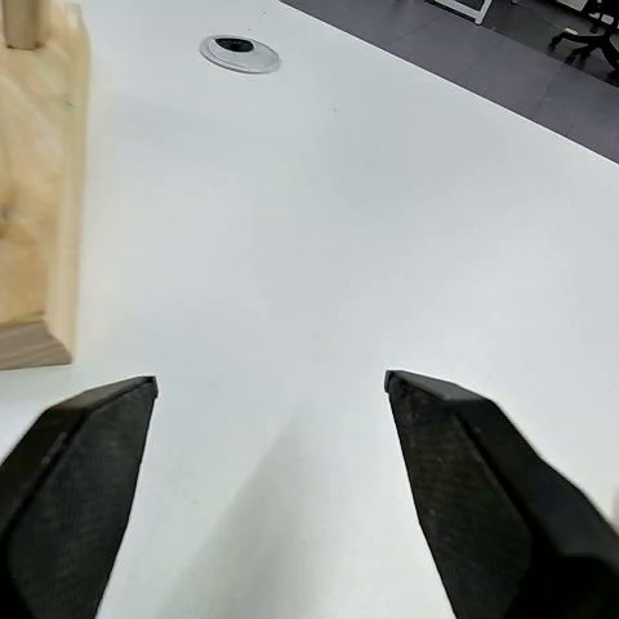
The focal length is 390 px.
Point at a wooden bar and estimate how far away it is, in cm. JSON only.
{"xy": [26, 18], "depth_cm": 20.4}
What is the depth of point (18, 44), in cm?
20.9
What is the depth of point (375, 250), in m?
0.202
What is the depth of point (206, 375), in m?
0.143
